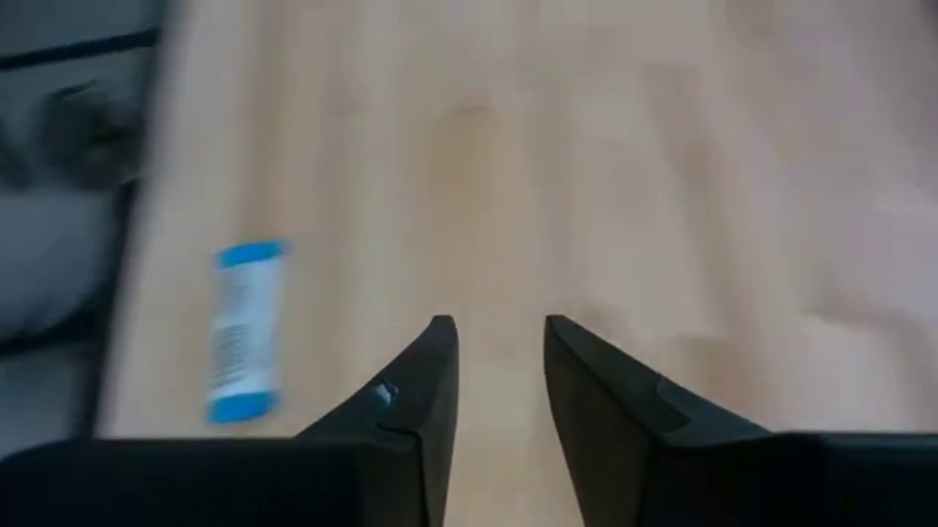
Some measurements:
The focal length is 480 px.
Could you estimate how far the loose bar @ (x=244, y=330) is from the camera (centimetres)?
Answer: Its depth is about 25.4 cm.
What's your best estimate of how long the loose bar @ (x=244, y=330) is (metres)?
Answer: It's 0.096 m long.
